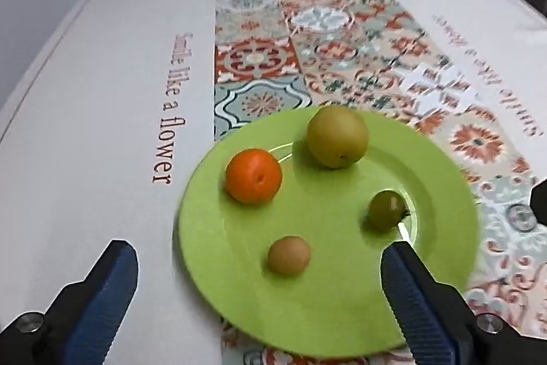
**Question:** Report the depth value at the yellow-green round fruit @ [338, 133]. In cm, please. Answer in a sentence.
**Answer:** The camera is separated from the yellow-green round fruit @ [338, 133] by 28.7 cm.

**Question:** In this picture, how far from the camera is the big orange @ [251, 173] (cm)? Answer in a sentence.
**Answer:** The big orange @ [251, 173] is at a depth of 27.4 cm.

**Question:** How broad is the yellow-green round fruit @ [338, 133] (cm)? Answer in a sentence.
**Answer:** The yellow-green round fruit @ [338, 133] has a width of 4.9 cm.

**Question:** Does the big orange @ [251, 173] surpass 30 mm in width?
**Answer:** yes

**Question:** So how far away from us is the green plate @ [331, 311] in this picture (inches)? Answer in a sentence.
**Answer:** The green plate @ [331, 311] lies at roughly 8.7 in from the camera.

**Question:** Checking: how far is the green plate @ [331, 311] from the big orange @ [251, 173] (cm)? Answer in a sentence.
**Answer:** The big orange @ [251, 173] lies at a distance from the green plate @ [331, 311] of about 11.1 cm.

